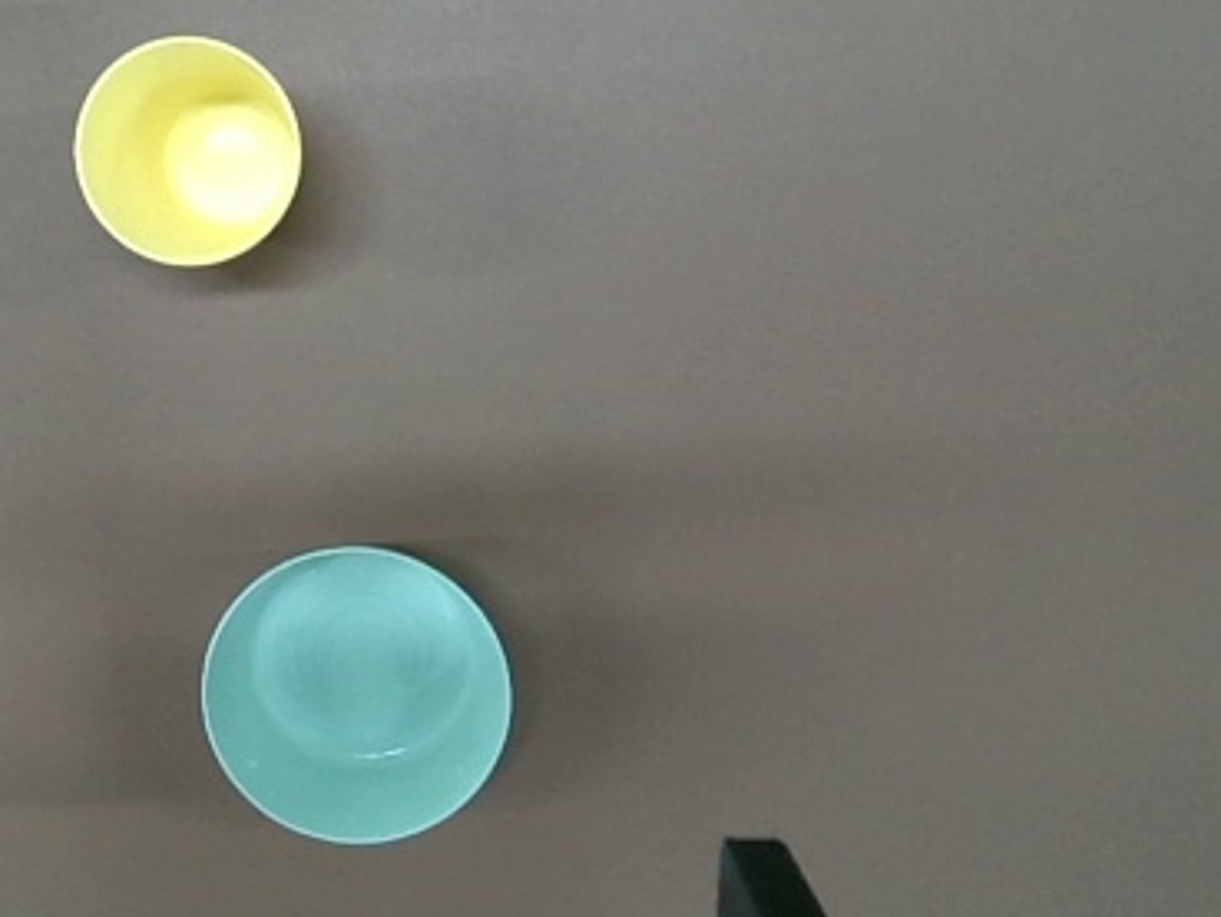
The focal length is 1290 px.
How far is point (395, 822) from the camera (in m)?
0.511
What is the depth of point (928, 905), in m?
0.549
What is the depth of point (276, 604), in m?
0.529
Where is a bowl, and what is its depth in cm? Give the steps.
Location: (359, 693)
Edges: (203, 696), (511, 696)
Apparent size = 511 − 203 = 308 px
True size ≈ 12.3 cm
Distance = focal length × true size / apparent size = 1290 × 12.3 / 308 = 51.5 cm
